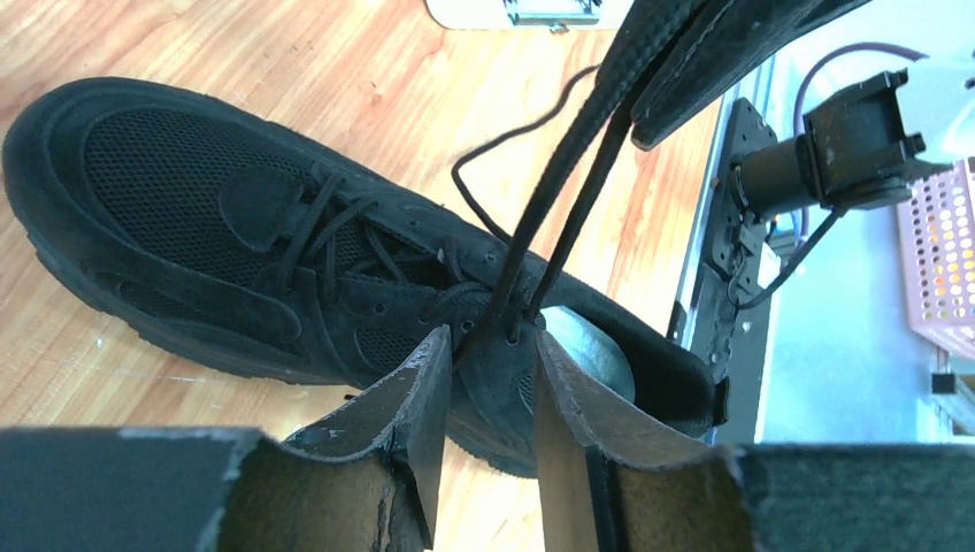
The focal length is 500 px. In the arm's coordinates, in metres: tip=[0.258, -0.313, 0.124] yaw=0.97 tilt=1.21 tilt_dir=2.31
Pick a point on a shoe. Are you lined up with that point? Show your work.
Shoe: pixel (275, 263)
Where the gripper would land if it went straight down: (461, 345)
Offset right in the picture ≈ -0.057 m
Offset up in the picture ≈ 0.024 m
Picture right, in the arm's axes = (cos(yaw), sin(yaw)) = (cos(0.97), sin(0.97)) = (0.565, 0.825)
Picture up, in the arm's axes = (-sin(yaw), cos(yaw)) = (-0.825, 0.565)
Move = offset right * picture right + offset up * picture up = -0.057 * (0.565, 0.825) + 0.024 * (-0.825, 0.565) = (-0.052, -0.033) m
New position = tip + move = (0.258, -0.313) + (-0.052, -0.033) = (0.206, -0.346) m
Length of the move = sqrt((-0.052)^2 + (-0.033)^2) = 0.062 m
Lined up (within 0.02 m)? 0.062 >= 0.02, so no
